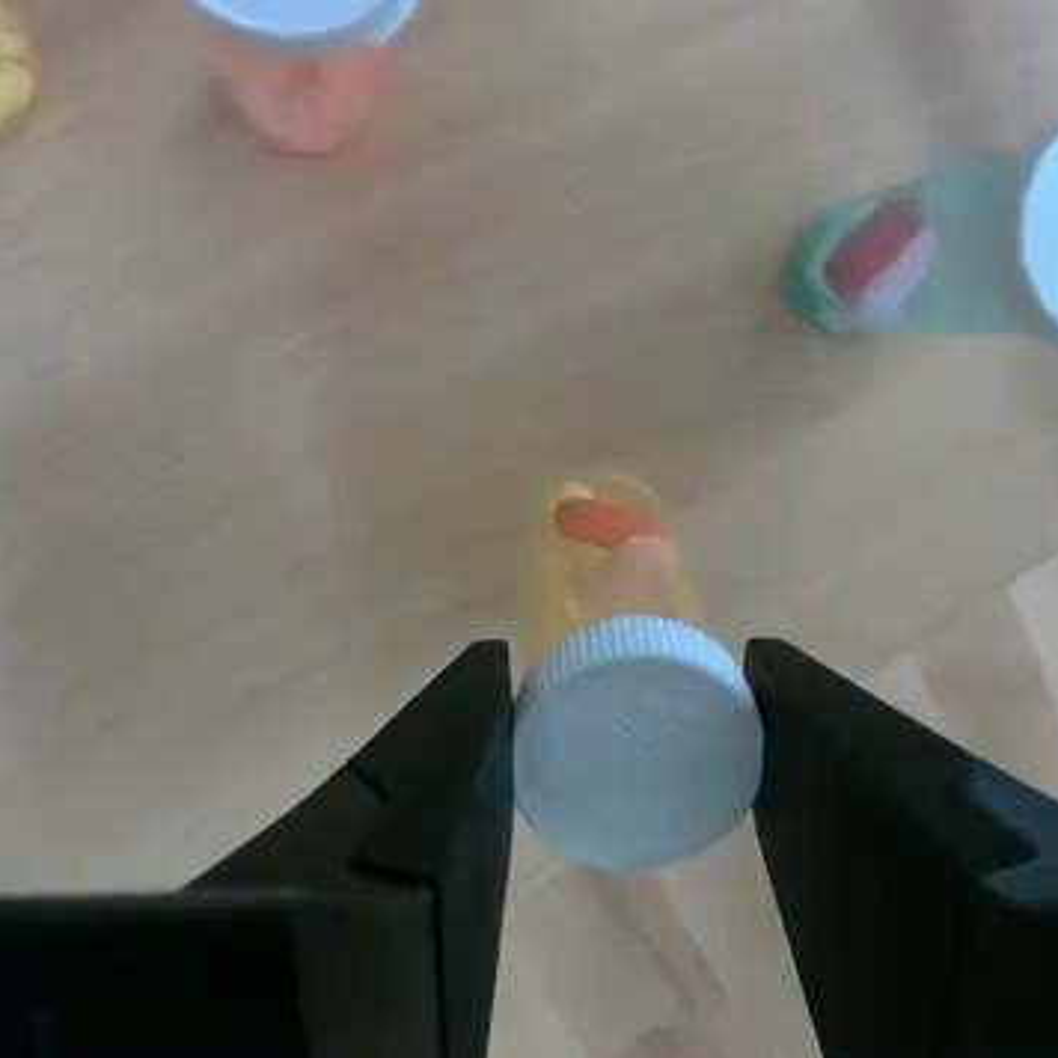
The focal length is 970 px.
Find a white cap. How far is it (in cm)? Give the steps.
Pixel: (640, 726)
Opposite edges: (638, 616), (638, 869)
Apparent size = 869 - 616 = 253 px
True size ~ 2.6 cm
Depth = focal length * true size / apparent size = 970 * 2.6 / 253 = 10.0 cm
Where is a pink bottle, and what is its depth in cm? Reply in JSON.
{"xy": [298, 49], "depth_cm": 9.1}
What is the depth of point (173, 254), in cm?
14.5
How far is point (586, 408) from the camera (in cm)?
16.2
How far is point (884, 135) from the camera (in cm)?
16.4
